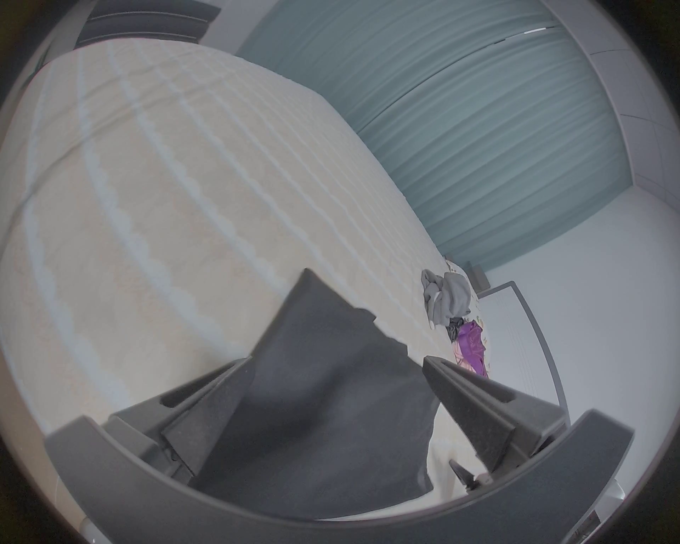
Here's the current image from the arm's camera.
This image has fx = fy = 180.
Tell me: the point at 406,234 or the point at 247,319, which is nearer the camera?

the point at 247,319

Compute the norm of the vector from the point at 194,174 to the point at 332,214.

approx. 21.6 cm

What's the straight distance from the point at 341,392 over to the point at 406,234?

approx. 62.2 cm

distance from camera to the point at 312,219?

approx. 26.4 cm

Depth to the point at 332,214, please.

approx. 31.3 cm

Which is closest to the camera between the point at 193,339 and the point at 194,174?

the point at 193,339

